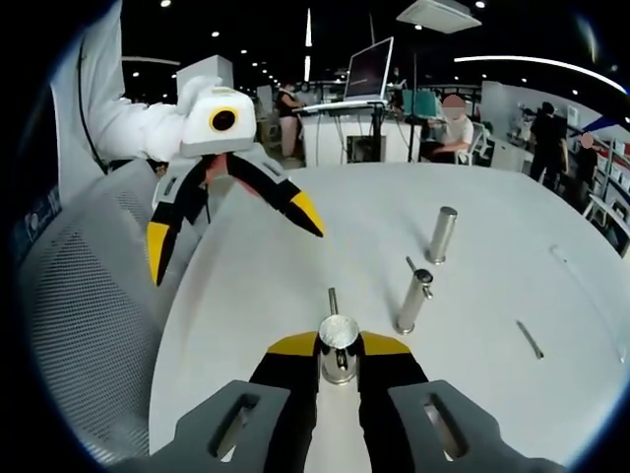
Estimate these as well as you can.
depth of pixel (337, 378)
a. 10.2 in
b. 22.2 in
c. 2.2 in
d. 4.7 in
d.
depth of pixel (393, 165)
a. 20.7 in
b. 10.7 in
a.
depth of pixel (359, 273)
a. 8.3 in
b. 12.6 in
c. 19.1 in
a.
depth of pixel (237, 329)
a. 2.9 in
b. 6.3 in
b.
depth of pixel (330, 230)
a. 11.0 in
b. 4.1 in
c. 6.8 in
a.
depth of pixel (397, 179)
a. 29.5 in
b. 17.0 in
b.
